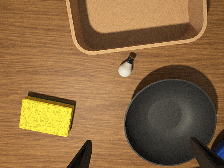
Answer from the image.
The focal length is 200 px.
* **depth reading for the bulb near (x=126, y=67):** 41 cm
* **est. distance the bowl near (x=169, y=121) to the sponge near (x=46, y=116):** 27 cm
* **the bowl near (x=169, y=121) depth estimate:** 45 cm
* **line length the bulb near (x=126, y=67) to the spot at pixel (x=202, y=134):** 22 cm
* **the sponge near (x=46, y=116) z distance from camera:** 43 cm
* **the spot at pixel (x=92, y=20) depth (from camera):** 41 cm
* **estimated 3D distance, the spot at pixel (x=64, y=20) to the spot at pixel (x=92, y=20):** 6 cm
